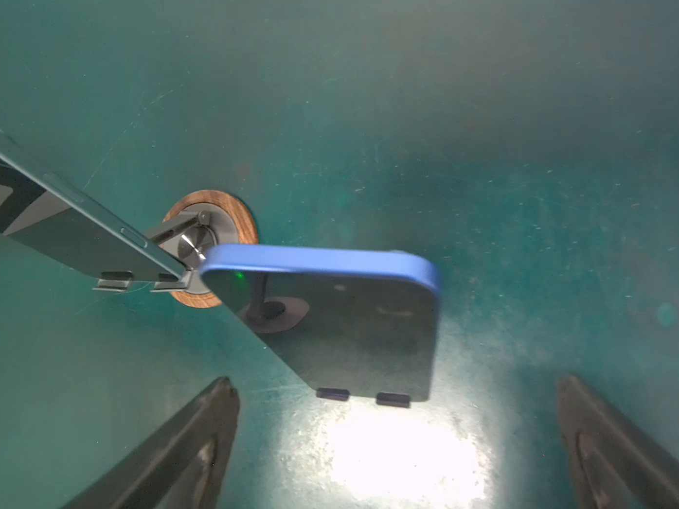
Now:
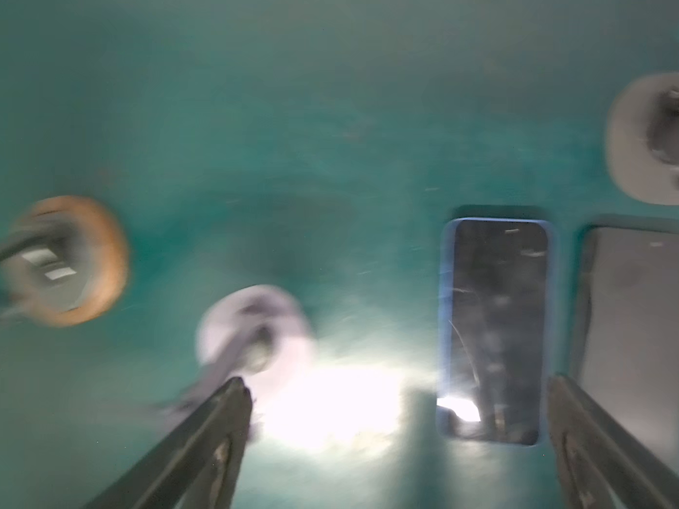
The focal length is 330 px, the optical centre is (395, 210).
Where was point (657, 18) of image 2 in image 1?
out of view
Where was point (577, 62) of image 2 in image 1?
out of view
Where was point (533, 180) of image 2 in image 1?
[652, 158]
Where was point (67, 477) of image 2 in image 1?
hidden
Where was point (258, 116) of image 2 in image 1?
[380, 113]
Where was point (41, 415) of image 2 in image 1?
[168, 397]
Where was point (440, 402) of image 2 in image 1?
hidden
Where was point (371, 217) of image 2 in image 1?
[491, 199]
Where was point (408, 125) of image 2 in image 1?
[523, 114]
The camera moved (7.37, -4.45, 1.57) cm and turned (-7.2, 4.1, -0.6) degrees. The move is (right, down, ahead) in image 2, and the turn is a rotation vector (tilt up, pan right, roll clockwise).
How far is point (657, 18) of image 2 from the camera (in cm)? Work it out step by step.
Match in image 1: out of view, so can't triangulate
Depth by eye ~ 22.0 cm
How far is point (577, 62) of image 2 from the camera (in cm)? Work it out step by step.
Match in image 1: out of view, so can't triangulate
Depth by eye ~ 22.6 cm
